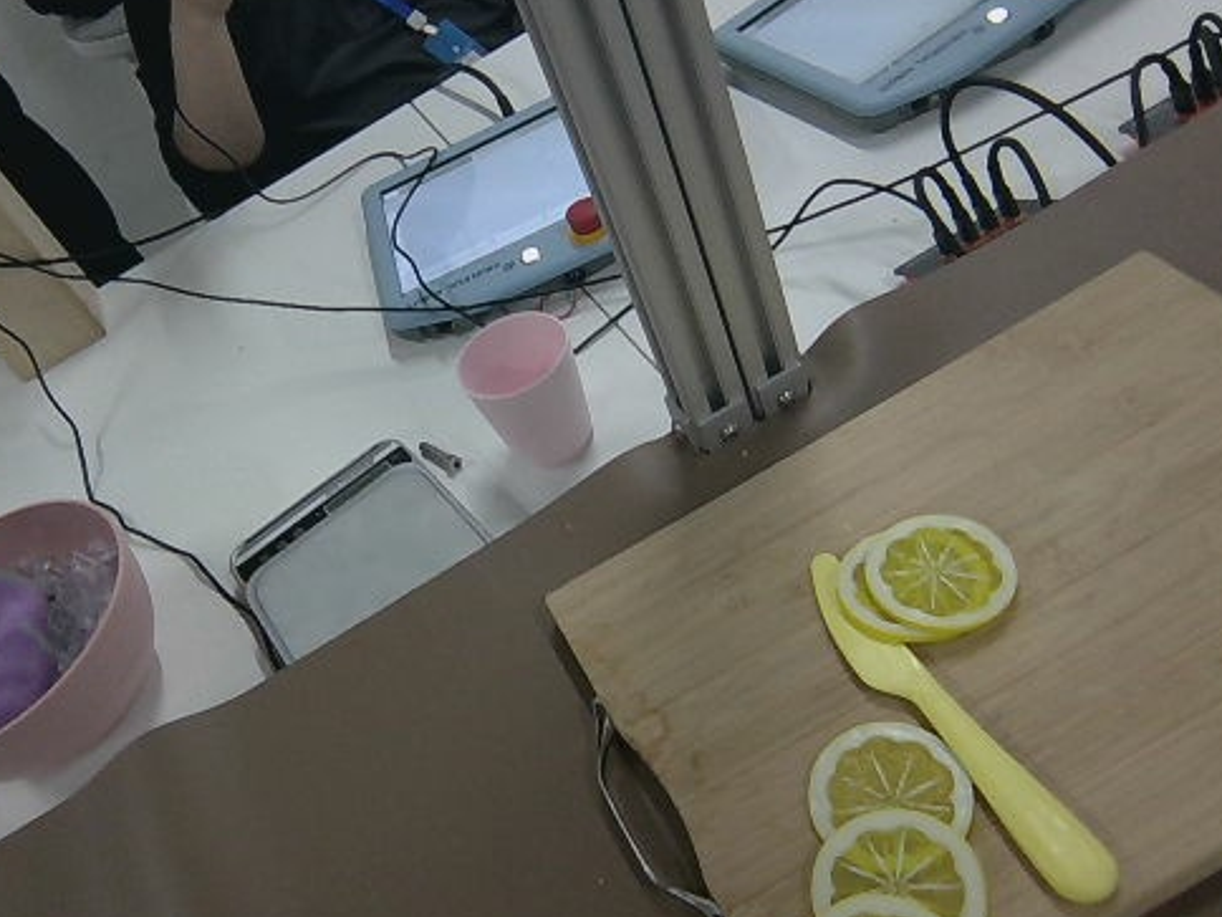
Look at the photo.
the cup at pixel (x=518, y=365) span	9.9 cm.
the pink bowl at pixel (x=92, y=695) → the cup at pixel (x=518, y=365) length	32.6 cm.
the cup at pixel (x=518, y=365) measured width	6.7 cm.
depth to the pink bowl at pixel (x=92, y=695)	69.0 cm.
